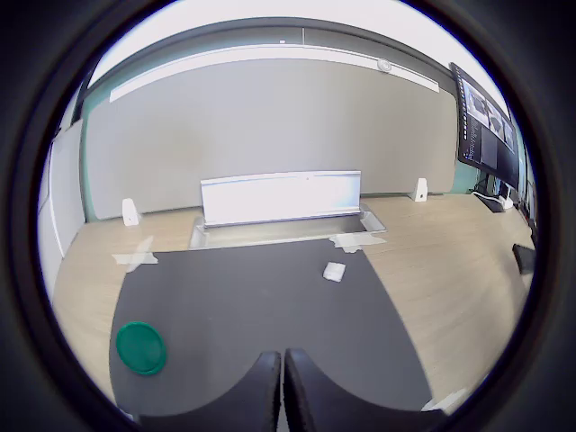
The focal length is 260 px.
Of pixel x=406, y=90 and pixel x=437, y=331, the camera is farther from pixel x=406, y=90.
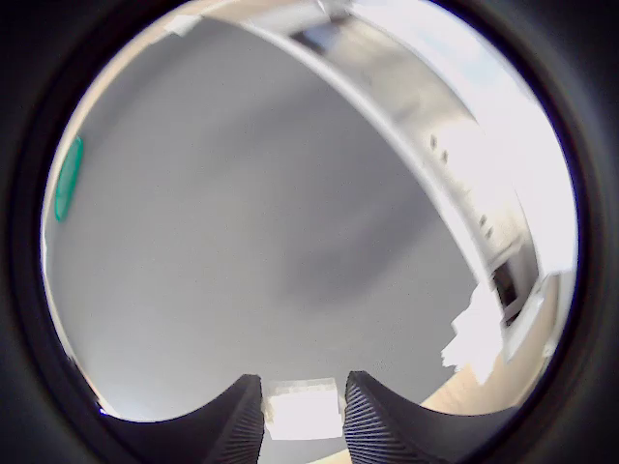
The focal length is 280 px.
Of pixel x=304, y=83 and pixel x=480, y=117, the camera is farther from pixel x=480, y=117.
